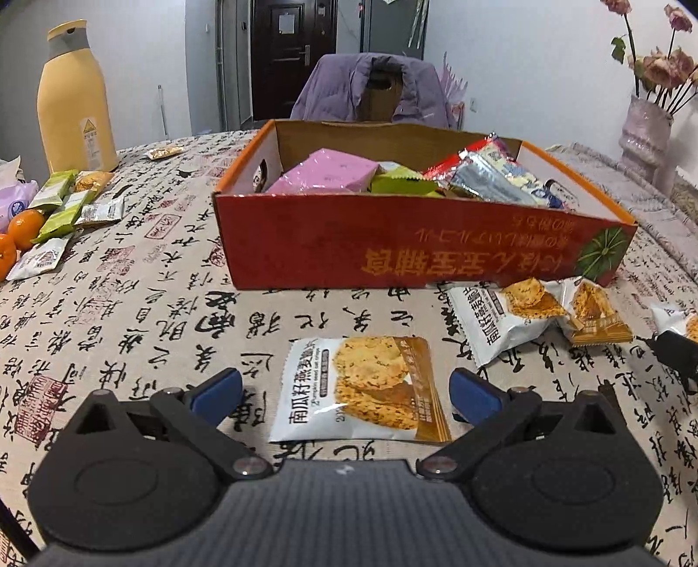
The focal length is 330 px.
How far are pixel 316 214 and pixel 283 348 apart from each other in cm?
7.6

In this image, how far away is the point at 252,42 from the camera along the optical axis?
3.369 meters

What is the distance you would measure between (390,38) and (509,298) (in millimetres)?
3073

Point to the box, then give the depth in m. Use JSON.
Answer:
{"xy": [392, 244], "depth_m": 0.194}

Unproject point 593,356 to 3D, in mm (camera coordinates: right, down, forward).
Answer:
(170, 45, 174)

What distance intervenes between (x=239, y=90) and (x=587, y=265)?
4.403 m

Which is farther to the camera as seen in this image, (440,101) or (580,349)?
(440,101)

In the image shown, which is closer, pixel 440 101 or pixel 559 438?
pixel 559 438

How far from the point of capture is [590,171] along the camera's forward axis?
539mm

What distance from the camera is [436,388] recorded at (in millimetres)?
160

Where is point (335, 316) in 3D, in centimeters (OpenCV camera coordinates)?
(-0.7, 1.5, 19.9)

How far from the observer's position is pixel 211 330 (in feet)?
0.606

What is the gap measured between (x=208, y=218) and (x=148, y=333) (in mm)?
151

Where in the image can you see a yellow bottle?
(74, 104)

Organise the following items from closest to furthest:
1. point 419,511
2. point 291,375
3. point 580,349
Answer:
1. point 419,511
2. point 291,375
3. point 580,349

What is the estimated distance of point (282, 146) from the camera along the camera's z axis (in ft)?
1.171

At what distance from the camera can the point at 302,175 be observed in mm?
241

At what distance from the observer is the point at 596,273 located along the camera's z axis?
0.219 meters

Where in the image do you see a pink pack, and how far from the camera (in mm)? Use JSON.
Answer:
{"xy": [327, 172], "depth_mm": 243}

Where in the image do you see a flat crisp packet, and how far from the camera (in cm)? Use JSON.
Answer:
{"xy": [362, 388], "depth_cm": 14.1}

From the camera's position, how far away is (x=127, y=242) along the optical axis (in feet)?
0.858
